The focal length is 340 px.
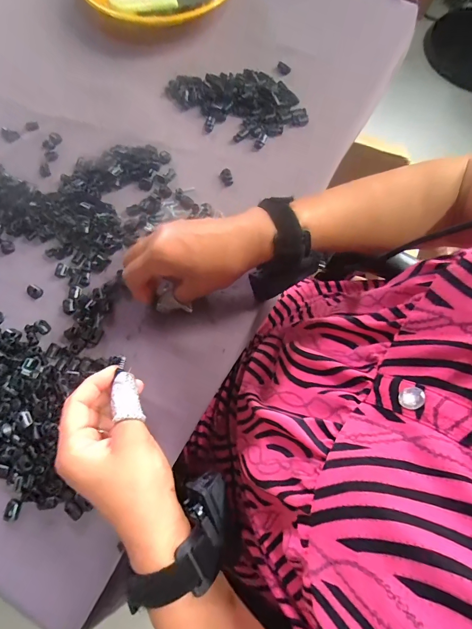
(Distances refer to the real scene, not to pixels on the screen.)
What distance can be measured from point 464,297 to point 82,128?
479 mm

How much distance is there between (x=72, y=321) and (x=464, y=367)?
34.2cm

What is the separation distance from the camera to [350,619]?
0.15 metres

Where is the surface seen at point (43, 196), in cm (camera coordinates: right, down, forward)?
(-22.9, -14.0, 39.9)

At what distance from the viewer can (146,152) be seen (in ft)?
1.38

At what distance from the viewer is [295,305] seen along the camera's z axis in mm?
437

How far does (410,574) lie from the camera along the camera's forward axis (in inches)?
5.38

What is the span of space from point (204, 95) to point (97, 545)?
529mm

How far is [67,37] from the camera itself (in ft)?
1.67

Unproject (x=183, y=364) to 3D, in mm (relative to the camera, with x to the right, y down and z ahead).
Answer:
(-53, 50, 333)

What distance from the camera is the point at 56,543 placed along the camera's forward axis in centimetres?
28.1

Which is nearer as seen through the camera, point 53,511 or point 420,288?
point 420,288

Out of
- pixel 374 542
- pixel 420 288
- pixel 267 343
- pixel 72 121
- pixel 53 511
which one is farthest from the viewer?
pixel 72 121

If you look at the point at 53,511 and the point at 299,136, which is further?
the point at 299,136

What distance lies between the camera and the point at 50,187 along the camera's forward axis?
40.7 cm

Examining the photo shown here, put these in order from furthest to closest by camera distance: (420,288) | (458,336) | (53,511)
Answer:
(53,511), (420,288), (458,336)

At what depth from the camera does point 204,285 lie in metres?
0.31

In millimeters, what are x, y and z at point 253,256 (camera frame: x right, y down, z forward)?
(16, -52, 299)

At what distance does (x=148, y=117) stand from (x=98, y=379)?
14.21 inches

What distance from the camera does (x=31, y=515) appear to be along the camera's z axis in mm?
289

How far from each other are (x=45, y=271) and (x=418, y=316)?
36.7cm

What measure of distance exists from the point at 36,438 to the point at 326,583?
0.856 ft
